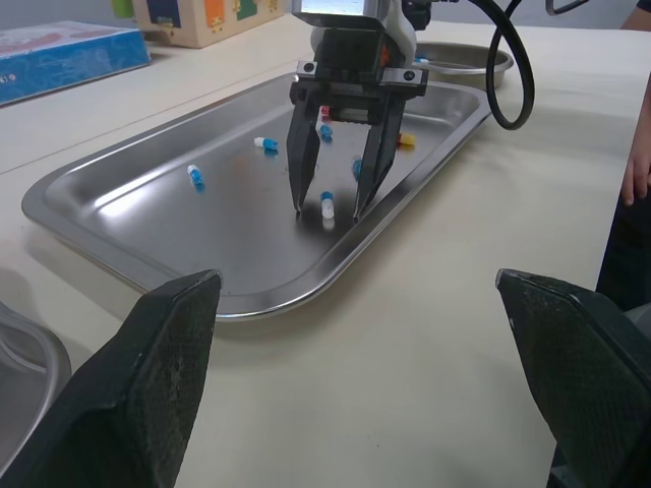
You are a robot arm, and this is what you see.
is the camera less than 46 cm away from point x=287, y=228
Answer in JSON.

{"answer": true}

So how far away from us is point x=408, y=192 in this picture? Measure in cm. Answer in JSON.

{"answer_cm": 21.2}

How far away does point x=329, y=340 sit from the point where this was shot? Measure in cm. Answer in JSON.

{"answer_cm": 16.4}

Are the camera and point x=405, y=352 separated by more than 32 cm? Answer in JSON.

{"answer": false}

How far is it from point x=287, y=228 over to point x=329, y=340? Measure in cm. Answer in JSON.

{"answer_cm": 8.4}

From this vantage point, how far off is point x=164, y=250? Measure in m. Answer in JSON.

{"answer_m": 0.216}

